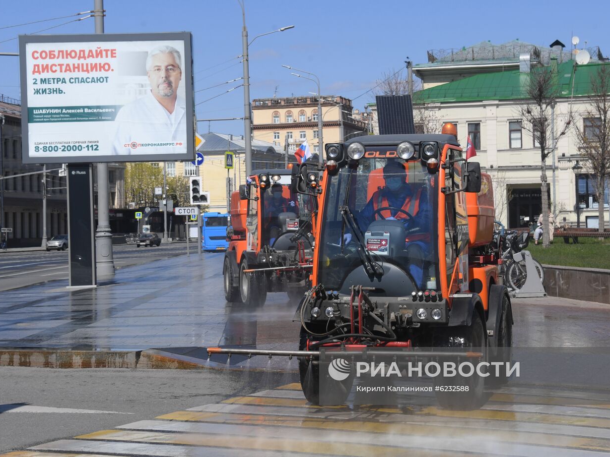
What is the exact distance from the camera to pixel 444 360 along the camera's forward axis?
6577mm

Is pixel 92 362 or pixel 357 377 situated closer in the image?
pixel 357 377

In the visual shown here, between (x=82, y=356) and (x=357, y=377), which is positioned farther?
(x=82, y=356)

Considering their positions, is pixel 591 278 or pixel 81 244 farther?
pixel 81 244

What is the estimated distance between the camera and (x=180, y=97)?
21.8 meters

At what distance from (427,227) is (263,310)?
30.0 feet

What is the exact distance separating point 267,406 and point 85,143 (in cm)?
1502

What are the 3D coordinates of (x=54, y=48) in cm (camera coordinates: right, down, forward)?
(-616, -442, 2093)

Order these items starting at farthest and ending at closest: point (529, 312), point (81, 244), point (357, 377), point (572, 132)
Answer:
1. point (572, 132)
2. point (81, 244)
3. point (529, 312)
4. point (357, 377)

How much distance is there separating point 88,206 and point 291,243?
6495 mm

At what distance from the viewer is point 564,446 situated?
19.3 feet

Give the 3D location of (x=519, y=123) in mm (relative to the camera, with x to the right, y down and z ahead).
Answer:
(13681, -6683, 53716)

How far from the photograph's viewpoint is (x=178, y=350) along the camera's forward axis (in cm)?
1063

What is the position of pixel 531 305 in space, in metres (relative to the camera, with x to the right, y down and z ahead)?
(4.31, 1.46, 16.07)

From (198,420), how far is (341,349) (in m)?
1.35

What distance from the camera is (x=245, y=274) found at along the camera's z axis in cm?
1668

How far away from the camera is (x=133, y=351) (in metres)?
10.5

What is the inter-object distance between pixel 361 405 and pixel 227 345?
409cm

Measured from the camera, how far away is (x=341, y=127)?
4519 cm

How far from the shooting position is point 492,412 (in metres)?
7.05

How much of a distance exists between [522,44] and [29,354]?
7530cm

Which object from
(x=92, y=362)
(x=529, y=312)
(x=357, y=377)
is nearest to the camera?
(x=357, y=377)

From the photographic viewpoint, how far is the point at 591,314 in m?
14.1
